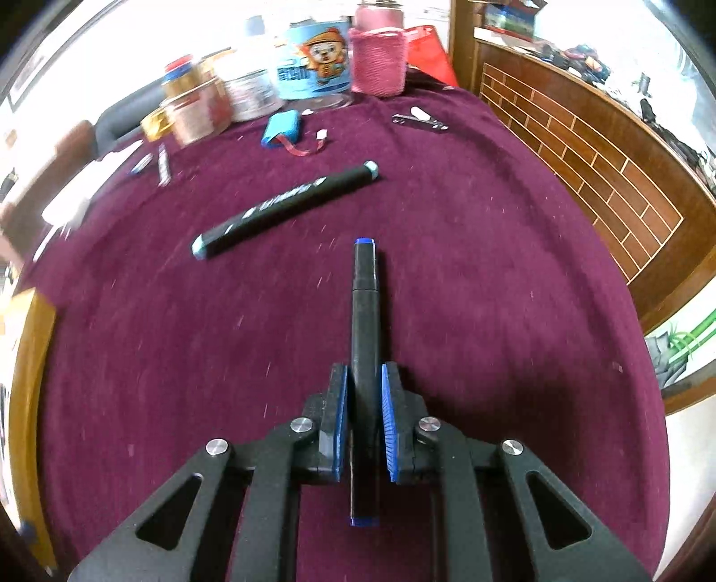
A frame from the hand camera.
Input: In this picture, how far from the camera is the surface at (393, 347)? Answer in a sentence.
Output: It's roughly 139 millimetres from the lens.
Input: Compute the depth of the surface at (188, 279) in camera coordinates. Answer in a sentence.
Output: Its depth is about 167 millimetres.
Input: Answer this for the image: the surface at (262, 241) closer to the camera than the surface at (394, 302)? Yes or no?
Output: no
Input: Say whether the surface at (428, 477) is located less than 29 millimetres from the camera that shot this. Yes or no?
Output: no
